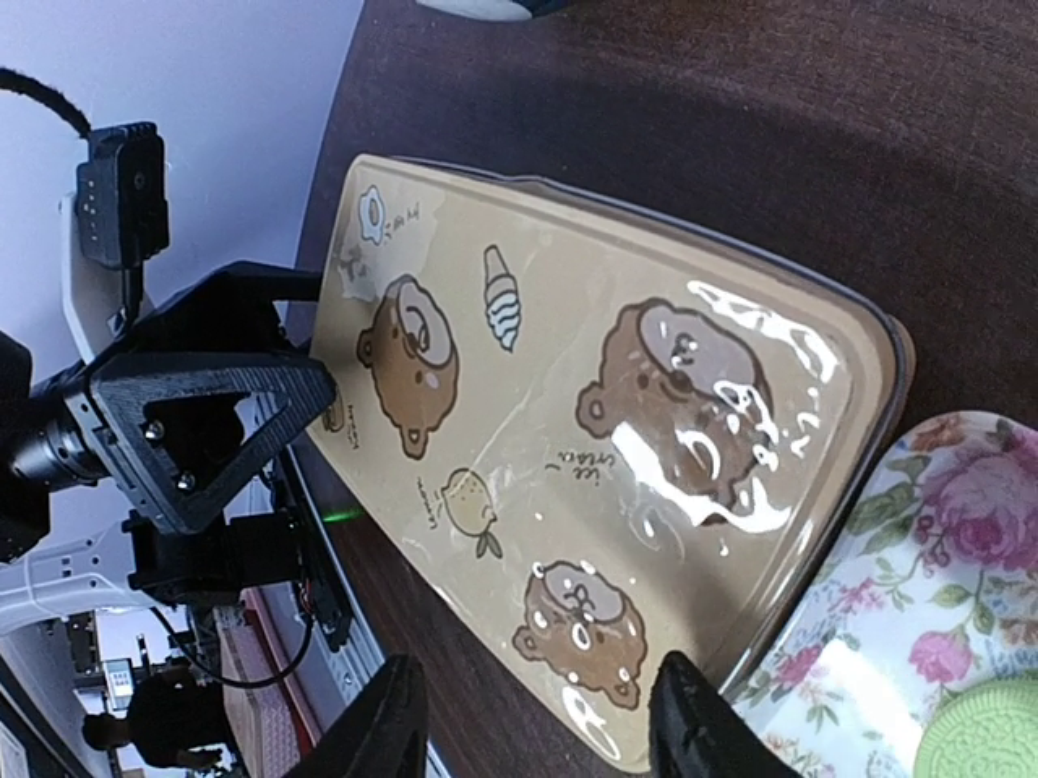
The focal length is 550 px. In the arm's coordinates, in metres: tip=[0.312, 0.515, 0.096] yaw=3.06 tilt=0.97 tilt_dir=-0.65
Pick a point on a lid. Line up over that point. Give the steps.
Lid: pixel (610, 420)
Spot straight below the gripper: (625, 644)
Error right in the image ≈ -0.002 m
Error up in the image ≈ 0.048 m
Image right, in the arm's axes = (cos(yaw), sin(yaw)) = (cos(3.06), sin(3.06)) = (-0.997, 0.082)
Image up, in the arm's axes = (-sin(yaw), cos(yaw)) = (-0.082, -0.997)
Move = error right · image right + error up · image up = -0.002 · (-0.997, 0.082) + 0.048 · (-0.082, -0.997) = (-0.002, -0.048) m
Target = tip + move = (0.312, 0.515) + (-0.002, -0.048) = (0.310, 0.467) m
Length of the move = √((-0.002)² + (-0.048)²) = 0.048 m
Lined up before moving (within 0.02 m)? 0.048 ≥ 0.02, so no
